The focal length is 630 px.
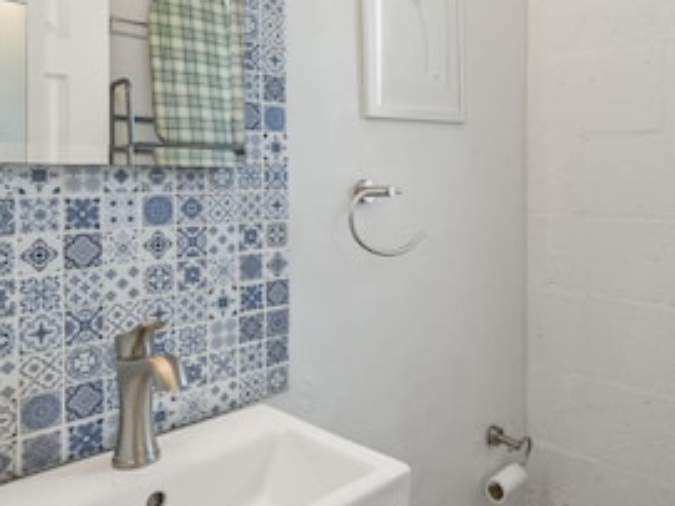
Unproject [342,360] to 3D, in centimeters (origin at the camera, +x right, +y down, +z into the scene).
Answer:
(2, 21, 134)

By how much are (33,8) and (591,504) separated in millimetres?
1653

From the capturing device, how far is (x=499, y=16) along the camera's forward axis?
1564 mm

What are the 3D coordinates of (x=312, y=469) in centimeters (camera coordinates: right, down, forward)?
(-3, 33, 105)

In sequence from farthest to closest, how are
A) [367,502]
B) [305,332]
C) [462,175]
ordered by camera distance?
1. [462,175]
2. [305,332]
3. [367,502]

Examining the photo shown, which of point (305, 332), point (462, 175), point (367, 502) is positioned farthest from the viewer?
point (462, 175)

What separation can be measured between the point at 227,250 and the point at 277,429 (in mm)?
315

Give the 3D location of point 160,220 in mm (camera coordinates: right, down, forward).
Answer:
(-272, -60, 1085)

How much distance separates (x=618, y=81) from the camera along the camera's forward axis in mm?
1446

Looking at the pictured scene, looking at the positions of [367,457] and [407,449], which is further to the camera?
[407,449]

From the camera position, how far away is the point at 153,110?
1.04 metres

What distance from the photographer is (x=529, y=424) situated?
1779mm

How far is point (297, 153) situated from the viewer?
4.04 feet

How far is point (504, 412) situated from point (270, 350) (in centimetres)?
79

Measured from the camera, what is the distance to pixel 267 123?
3.88 ft

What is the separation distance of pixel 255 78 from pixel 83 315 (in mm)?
478

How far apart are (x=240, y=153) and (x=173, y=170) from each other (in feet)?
0.37

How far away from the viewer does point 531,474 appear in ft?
5.89

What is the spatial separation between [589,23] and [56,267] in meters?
1.31

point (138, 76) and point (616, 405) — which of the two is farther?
point (616, 405)

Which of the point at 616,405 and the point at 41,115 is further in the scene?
the point at 616,405

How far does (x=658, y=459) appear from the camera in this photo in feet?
4.88

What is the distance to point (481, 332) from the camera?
1.62m
